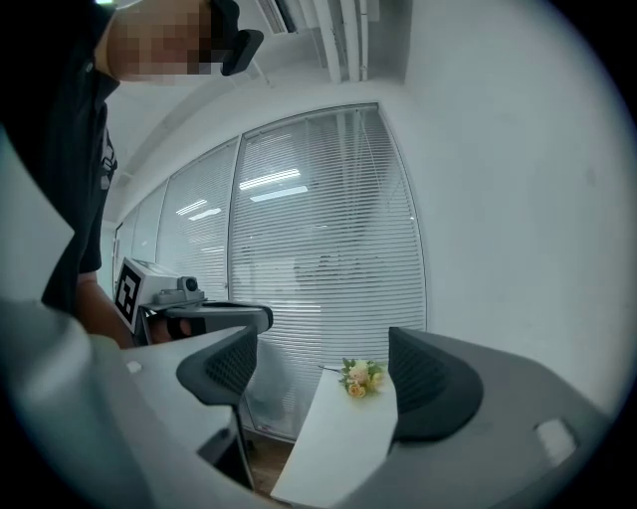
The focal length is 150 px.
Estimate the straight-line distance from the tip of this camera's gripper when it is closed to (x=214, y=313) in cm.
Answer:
8.3

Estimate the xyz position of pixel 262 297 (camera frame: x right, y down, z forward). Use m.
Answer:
(-0.331, 0.259, 0.835)

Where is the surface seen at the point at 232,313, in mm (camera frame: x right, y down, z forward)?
(-75, 52, 116)

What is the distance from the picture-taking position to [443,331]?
23.33 inches

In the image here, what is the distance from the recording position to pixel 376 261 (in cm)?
73.8

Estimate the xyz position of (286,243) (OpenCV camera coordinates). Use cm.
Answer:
(-18.5, -6.1, 84.6)

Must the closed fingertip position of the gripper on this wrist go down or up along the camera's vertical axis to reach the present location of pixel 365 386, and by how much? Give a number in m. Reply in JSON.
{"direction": "down", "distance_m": 0.472}

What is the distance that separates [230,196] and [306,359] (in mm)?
1189

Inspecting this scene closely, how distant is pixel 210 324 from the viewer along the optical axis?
10.4cm

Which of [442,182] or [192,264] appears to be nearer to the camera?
[442,182]

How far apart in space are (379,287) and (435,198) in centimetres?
59.8

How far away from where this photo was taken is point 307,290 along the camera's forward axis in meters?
0.79

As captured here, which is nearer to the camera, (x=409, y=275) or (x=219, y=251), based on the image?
(x=409, y=275)

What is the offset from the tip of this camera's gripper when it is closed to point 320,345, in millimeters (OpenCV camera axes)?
(20, 438, 624)

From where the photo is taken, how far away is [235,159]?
3.341 ft

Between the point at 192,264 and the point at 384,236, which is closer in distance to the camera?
the point at 384,236

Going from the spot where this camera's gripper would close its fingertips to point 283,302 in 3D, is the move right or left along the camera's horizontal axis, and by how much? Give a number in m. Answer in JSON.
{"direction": "left", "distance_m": 0.191}

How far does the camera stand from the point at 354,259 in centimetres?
75.9

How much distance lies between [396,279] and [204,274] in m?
1.25

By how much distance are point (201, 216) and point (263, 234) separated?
2.188 ft

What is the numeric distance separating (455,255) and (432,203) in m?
0.31

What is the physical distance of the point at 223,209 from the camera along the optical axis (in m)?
0.98

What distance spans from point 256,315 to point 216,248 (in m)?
1.06

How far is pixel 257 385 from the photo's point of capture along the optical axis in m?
0.77

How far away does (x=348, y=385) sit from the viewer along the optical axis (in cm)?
45.5
